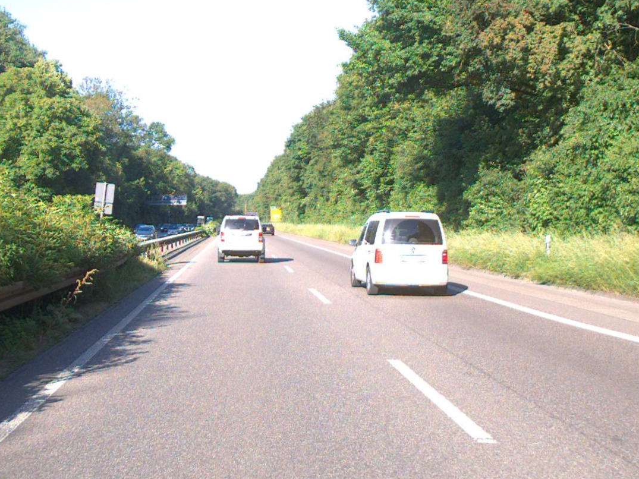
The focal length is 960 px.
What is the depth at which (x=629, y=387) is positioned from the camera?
9.36 m

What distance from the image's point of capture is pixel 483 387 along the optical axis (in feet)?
29.6

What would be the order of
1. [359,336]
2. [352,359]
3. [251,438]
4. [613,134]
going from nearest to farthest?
[251,438], [352,359], [359,336], [613,134]

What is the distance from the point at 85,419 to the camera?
7.31 metres

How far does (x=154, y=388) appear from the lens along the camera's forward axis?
871cm

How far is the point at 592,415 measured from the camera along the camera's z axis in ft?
26.2

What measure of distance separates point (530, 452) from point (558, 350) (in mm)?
5509

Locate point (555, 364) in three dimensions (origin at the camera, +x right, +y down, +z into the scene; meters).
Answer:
(2.58, 1.30, 10.70)

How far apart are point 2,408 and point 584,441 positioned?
4492mm

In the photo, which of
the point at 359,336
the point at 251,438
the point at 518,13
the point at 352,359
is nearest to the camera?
the point at 251,438

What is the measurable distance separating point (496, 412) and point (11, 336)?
6.04m

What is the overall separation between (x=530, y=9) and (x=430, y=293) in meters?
19.3

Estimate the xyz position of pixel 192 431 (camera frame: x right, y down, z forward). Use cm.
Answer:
(-92, 134, 699)

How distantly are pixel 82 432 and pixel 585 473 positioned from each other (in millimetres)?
3423

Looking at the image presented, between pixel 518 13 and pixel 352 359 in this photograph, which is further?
pixel 518 13

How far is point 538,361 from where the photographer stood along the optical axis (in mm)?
10959

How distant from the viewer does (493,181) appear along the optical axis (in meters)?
43.8

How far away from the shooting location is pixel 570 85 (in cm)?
3623

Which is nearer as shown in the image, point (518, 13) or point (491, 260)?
point (491, 260)

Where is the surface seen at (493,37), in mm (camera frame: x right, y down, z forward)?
(6180, -6889, 34556)

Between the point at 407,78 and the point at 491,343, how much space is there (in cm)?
3075

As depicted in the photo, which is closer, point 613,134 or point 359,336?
point 359,336

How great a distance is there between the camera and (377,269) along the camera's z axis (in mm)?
20604
